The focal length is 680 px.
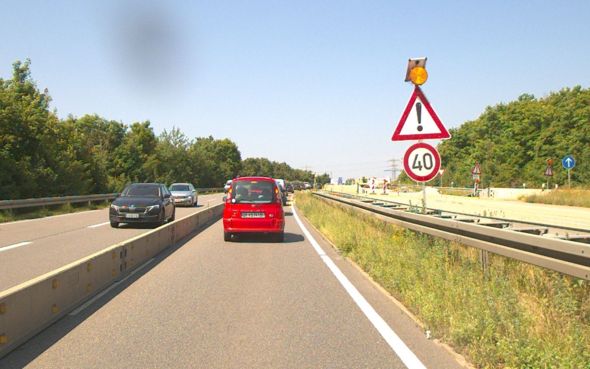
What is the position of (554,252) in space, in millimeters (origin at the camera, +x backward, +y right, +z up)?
(-6782, 2534, -638)

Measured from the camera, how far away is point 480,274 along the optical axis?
28.4 feet

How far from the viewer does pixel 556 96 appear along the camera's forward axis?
251ft

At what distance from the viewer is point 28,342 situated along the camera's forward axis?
6.56m

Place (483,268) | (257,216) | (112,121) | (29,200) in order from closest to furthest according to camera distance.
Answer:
(483,268) → (257,216) → (29,200) → (112,121)

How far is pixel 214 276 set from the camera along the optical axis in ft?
36.9

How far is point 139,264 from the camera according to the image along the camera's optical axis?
12.2 m

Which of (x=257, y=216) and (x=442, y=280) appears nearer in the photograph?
(x=442, y=280)

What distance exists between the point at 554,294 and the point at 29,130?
1341 inches

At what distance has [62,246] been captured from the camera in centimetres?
1628

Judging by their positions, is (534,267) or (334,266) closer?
(534,267)

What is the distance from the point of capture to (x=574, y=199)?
34106 mm

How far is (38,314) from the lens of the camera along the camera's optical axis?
677cm

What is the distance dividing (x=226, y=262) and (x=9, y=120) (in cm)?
2642

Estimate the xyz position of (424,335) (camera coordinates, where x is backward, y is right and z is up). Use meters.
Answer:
(-7.07, 1.33, -1.47)

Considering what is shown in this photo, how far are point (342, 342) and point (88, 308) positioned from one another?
11.4 ft

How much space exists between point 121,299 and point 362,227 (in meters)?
9.81

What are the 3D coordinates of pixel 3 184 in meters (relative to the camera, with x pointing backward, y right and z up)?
(-33.24, -14.33, 0.02)

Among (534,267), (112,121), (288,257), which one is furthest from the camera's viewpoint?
(112,121)

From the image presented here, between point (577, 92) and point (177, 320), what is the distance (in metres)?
68.1

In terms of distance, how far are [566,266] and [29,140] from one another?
34.8 m

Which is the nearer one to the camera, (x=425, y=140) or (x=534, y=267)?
(x=534, y=267)

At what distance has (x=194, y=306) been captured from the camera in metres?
8.72
